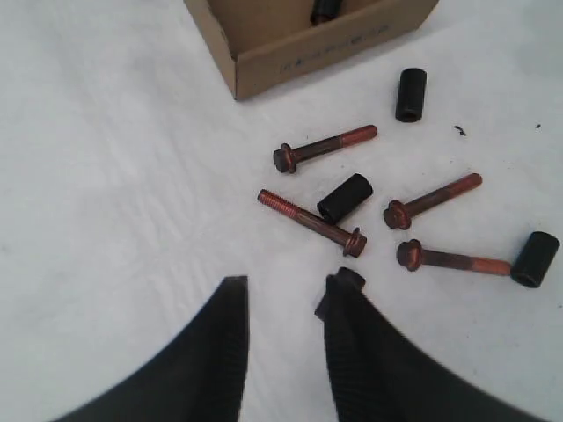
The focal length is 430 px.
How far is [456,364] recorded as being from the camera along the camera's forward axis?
0.265 metres

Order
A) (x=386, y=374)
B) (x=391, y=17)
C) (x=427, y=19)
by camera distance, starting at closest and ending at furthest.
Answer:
1. (x=386, y=374)
2. (x=391, y=17)
3. (x=427, y=19)

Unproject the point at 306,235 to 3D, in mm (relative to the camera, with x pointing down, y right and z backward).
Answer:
(27, 15, -273)

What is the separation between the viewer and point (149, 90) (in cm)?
28.4

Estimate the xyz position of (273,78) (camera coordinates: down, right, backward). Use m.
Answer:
(-0.073, -0.006, -0.278)

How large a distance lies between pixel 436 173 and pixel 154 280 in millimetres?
193

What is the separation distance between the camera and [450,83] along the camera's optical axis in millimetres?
309

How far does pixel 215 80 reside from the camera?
0.291 m

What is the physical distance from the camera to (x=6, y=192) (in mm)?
259

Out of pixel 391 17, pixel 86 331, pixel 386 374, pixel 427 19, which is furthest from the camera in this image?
pixel 427 19

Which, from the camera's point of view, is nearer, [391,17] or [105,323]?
[105,323]

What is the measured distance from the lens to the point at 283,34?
0.983ft

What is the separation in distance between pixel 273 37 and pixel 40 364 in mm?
244

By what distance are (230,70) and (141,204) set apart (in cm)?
9.8

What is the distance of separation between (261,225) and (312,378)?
0.309ft

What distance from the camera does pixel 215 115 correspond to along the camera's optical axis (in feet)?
0.935

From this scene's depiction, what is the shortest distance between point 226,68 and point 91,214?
0.393 feet

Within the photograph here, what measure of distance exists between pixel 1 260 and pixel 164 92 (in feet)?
0.452

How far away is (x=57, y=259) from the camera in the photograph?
0.254 metres

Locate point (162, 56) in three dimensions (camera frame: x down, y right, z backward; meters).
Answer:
(-0.090, -0.080, -0.290)

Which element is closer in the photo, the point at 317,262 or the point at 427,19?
the point at 317,262

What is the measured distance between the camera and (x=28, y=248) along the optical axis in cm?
25.3

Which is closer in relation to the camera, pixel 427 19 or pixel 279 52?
pixel 279 52
